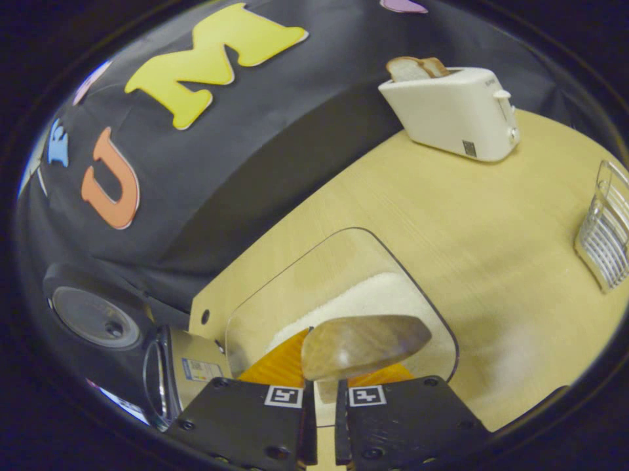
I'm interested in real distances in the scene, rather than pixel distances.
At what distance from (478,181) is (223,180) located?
512 mm

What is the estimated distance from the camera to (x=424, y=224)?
28.3cm

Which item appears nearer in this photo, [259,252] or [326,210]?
[326,210]

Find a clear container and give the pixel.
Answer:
(298, 288)

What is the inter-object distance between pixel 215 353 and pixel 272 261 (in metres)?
0.265

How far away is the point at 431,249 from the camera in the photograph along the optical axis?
252mm

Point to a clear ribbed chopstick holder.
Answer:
(610,232)

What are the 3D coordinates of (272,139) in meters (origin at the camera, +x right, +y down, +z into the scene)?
(-0.089, -0.235, 0.413)

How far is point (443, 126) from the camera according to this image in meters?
0.267

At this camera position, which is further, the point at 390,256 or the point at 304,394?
the point at 390,256

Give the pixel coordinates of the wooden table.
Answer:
(481, 216)

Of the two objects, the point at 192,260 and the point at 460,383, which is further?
the point at 192,260

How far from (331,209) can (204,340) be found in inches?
14.39

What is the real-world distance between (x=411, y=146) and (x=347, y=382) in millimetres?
499

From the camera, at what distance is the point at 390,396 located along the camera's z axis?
0.177ft

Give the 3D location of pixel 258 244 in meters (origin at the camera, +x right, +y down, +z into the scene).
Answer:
(-0.151, 0.025, 0.571)

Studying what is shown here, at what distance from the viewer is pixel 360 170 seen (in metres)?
0.479

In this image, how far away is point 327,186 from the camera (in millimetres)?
523

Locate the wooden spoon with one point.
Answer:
(365,343)

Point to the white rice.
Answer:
[374,298]

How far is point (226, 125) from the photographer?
0.374 m

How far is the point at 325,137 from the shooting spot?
430 mm

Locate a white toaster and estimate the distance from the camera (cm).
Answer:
(452, 112), 21.6 cm
